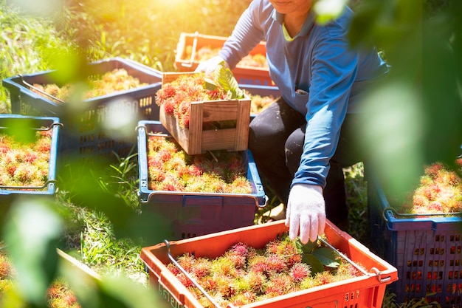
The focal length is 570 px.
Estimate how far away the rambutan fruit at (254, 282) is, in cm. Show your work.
Edges: (254, 271), (254, 293)
True size: about 7.4 cm
Apparent size = 293 - 271 = 22 px
Distance from the camera = focal length * true size / apparent size = 570 * 7.4 / 22 = 191.7 cm
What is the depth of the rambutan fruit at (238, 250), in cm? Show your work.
Edges: (230, 249), (248, 249)
True size: about 6.5 cm
Apparent size = 248 - 230 = 18 px
Distance from the camera = focal length * true size / apparent size = 570 * 6.5 / 18 = 205.8 cm
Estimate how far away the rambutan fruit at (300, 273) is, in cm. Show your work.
Edges: (291, 277), (308, 266)
True size: about 7.3 cm
Apparent size = sqrt((308 - 291)^2 + (277 - 266)^2) = 20 px
Distance from the camera = focal length * true size / apparent size = 570 * 7.3 / 20 = 208.1 cm
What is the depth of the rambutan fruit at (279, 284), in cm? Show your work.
Edges: (267, 285), (292, 285)
True size: about 8.7 cm
Apparent size = 292 - 267 = 25 px
Distance from the camera = focal length * true size / apparent size = 570 * 8.7 / 25 = 198.4 cm
